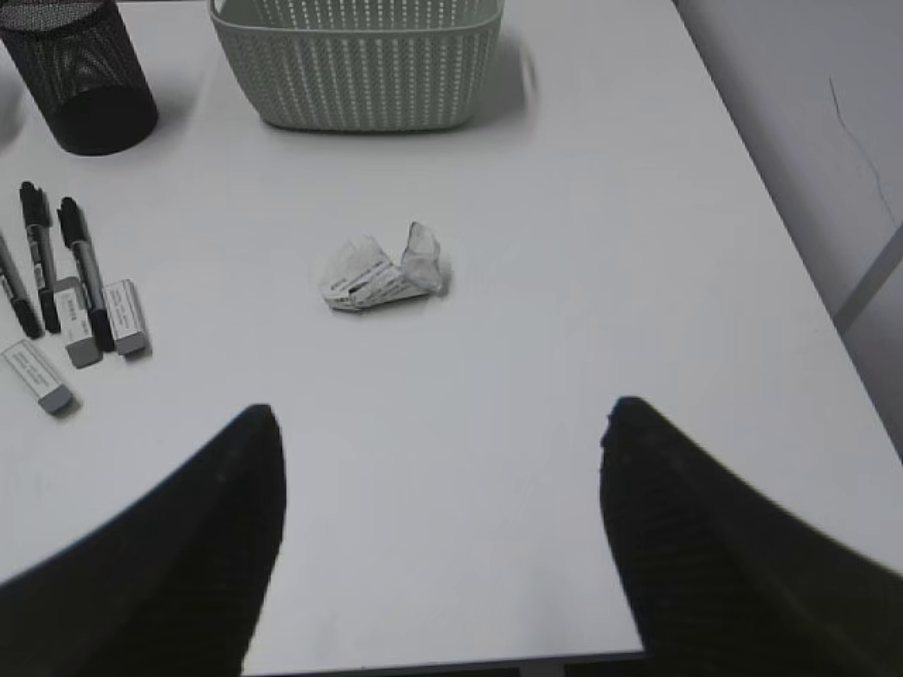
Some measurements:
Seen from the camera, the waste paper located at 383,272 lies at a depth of 41.9 cm.
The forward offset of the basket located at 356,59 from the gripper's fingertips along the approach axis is 39.7 cm.
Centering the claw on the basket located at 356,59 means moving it 5.4 cm left and 3.5 cm up.
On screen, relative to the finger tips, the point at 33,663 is lower.
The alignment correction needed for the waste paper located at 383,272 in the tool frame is 3.4 cm left and 7.8 cm down.
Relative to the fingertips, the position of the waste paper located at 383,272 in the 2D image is higher.
